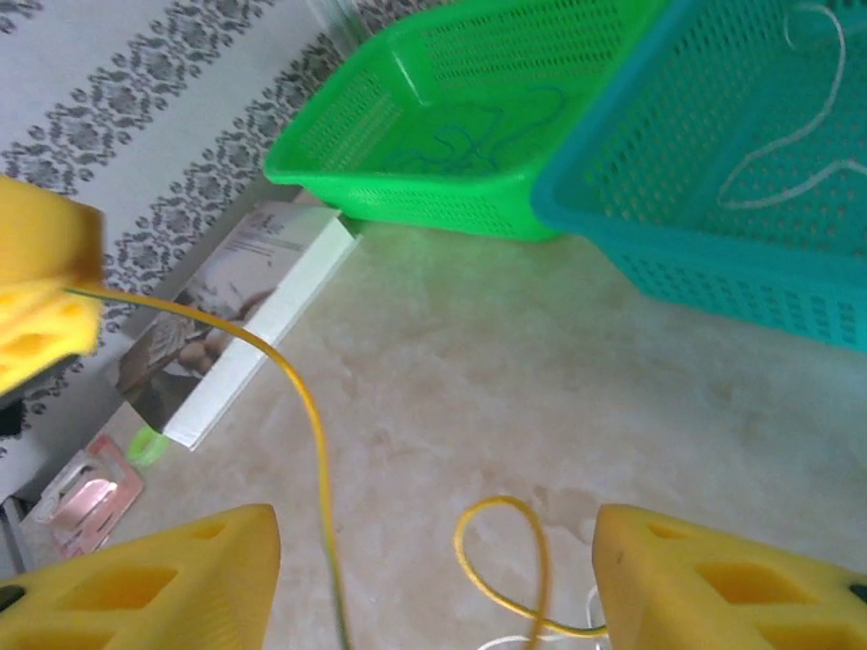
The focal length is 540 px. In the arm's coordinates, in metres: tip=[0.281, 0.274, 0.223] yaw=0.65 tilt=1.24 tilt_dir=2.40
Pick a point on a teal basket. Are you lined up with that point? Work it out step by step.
Teal basket: at (714, 84)
Going straight down, the gripper lands: below the image
Gap right in the image ≈ 0.145 m
Gap up in the image ≈ 0.336 m
Image right, in the arm's axes = (cos(yaw), sin(yaw)) = (cos(0.65), sin(0.65)) = (0.796, 0.605)
Image up, in the arm's axes = (-sin(yaw), cos(yaw)) = (-0.605, 0.796)
Move = gap right * image right + gap up * image up = 0.145 * (0.796, 0.605) + 0.336 * (-0.605, 0.796) = (-0.088, 0.355) m
Target = tip + move = (0.281, 0.274) + (-0.088, 0.355) = (0.193, 0.629) m
Distance to move = sqrt((-0.088)^2 + 0.355^2) = 0.366 m
Lined up (within 0.02 m)? 0.366 >= 0.02, so no
